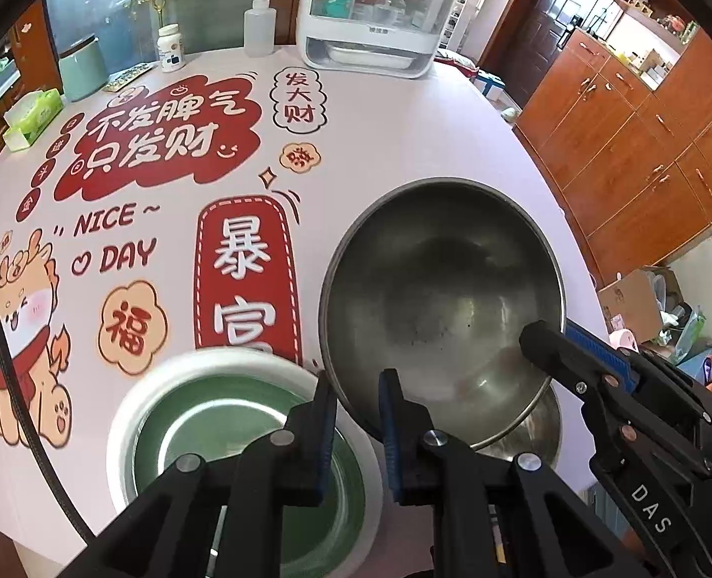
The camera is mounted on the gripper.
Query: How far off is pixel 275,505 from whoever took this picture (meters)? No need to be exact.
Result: 0.05
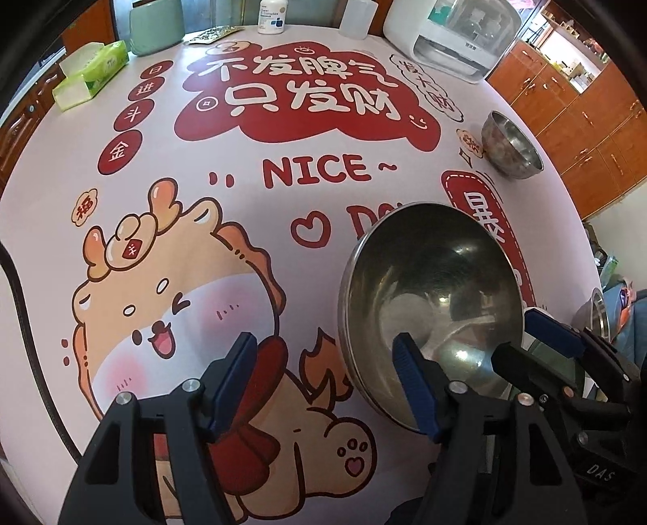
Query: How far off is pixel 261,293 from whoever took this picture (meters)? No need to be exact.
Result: 0.16
